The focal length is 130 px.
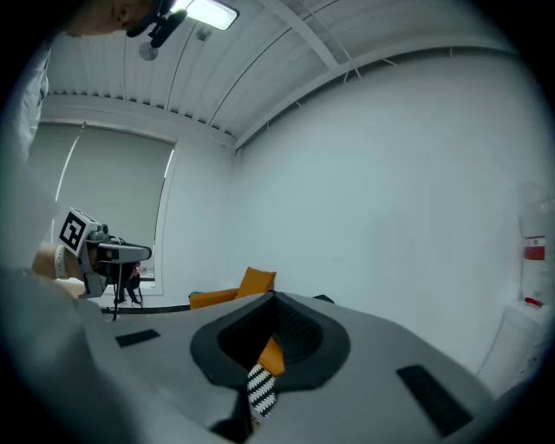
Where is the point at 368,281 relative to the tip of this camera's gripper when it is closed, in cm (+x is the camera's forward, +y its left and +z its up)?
(52.0, -53.3, -28.0)

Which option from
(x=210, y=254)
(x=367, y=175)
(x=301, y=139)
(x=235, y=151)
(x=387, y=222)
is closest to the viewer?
(x=387, y=222)

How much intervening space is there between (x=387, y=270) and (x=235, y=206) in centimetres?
188.5

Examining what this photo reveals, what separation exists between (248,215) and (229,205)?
0.59 m

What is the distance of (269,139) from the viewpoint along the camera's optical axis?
1.57m

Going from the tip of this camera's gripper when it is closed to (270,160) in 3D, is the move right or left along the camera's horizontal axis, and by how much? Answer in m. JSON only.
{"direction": "left", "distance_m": 0.079}

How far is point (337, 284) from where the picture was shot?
0.76 m

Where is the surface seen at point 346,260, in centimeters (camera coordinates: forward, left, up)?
(75.1, -43.4, -23.3)

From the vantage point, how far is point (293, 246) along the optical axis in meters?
1.07

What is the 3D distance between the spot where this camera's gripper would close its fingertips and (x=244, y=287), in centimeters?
125.7

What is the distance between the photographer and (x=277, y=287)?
1132 millimetres

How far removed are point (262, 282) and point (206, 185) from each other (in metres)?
1.56

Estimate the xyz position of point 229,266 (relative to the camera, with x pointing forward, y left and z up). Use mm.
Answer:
(1831, 713, -642)

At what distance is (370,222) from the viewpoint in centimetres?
67.9

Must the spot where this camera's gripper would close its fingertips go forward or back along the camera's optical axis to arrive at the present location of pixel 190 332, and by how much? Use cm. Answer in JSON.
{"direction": "back", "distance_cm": 6.2}

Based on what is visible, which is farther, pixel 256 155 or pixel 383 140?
pixel 256 155

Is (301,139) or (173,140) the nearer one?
(301,139)

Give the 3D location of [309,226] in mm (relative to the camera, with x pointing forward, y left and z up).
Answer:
(989, -244, -25)

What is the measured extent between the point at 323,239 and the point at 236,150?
7.072 feet

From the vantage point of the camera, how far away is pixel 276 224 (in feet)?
4.11

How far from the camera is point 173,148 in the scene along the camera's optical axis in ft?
4.73

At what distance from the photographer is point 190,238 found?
156.5cm

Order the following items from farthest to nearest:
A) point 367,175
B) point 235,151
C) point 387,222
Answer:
1. point 235,151
2. point 367,175
3. point 387,222

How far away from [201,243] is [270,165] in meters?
1.39

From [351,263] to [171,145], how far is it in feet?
8.32

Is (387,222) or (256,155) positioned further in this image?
(256,155)

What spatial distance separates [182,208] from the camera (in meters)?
1.52
